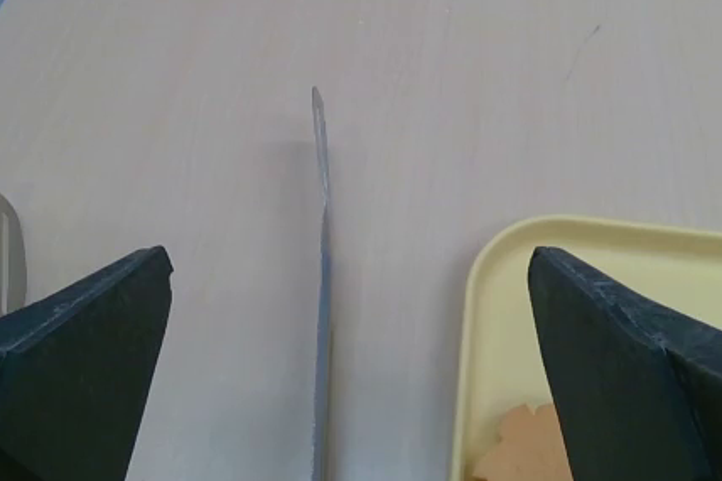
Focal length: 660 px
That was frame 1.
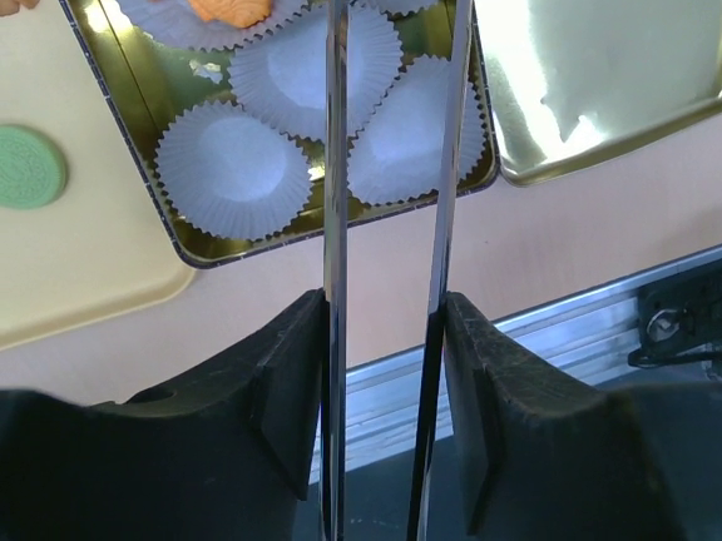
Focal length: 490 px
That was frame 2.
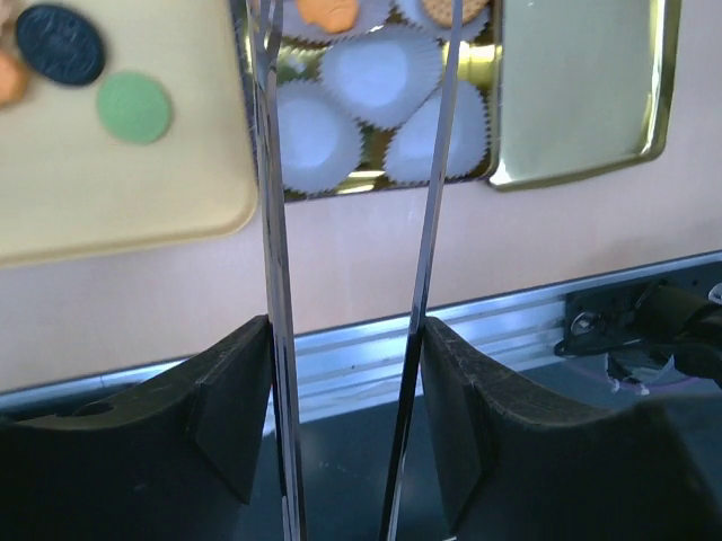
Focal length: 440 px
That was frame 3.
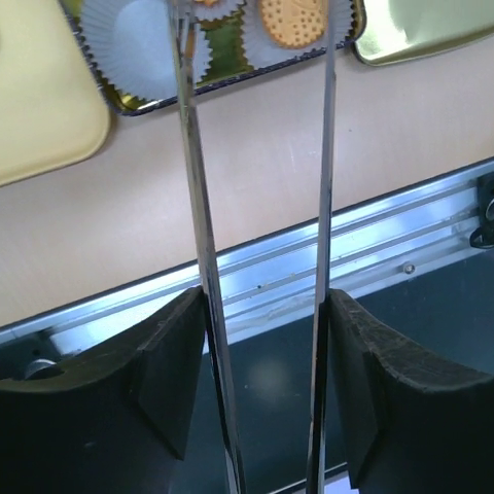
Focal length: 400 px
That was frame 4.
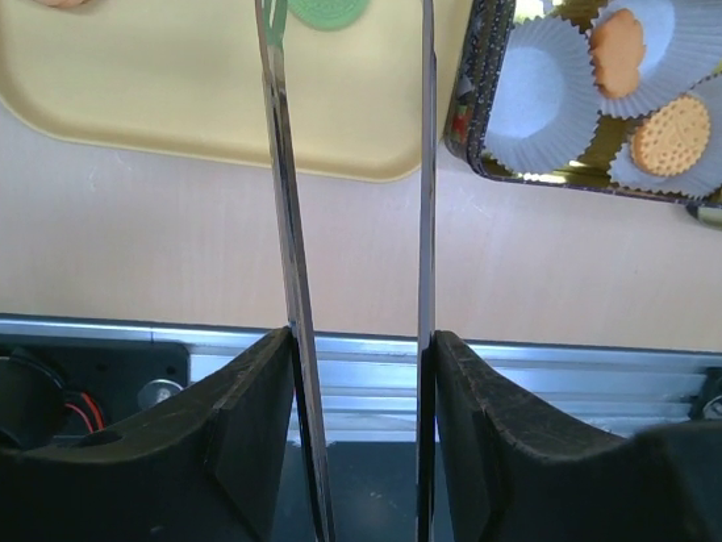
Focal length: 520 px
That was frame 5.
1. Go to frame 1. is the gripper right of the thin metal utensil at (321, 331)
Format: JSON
{"result": true}
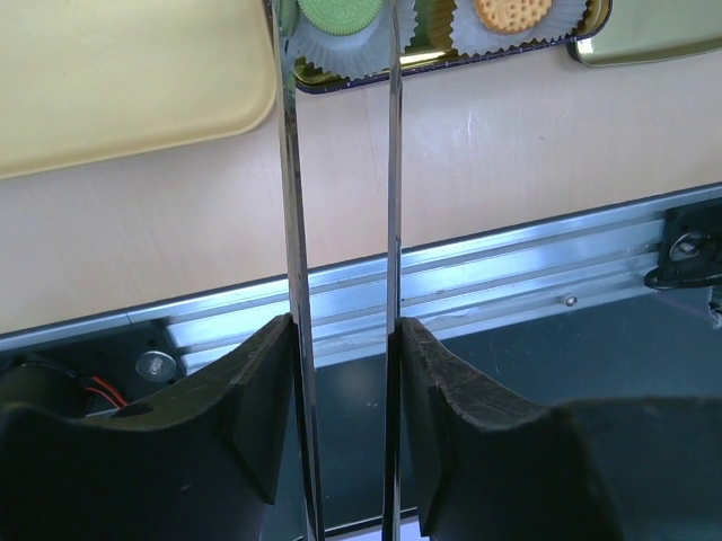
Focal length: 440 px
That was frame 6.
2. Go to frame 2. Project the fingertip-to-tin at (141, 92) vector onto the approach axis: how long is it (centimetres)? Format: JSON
{"result_cm": 11.4}
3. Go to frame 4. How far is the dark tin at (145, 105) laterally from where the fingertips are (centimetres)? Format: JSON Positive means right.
{"right_cm": -8.1}
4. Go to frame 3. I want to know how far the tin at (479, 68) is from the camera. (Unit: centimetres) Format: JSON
{"result_cm": 30.3}
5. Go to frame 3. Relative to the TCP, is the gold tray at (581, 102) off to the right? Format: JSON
{"result": true}
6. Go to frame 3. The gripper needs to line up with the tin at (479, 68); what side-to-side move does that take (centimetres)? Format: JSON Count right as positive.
{"right_cm": 8.7}
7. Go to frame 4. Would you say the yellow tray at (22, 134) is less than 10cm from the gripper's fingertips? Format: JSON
{"result": false}
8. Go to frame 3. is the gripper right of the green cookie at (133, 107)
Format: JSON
{"result": true}
